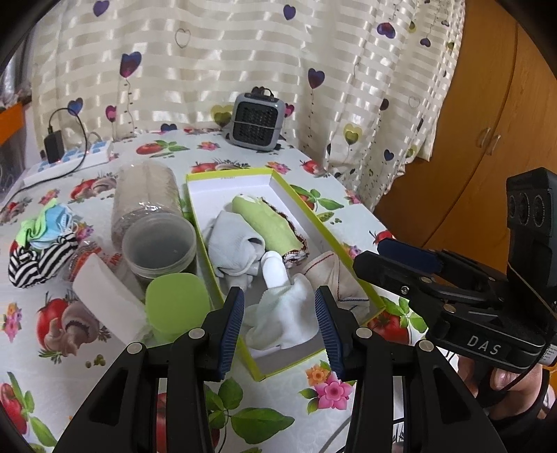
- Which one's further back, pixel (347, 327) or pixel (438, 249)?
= pixel (438, 249)
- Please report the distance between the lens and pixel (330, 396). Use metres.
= 0.16
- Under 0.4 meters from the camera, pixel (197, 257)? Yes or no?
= Yes
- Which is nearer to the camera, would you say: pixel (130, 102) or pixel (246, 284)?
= pixel (246, 284)
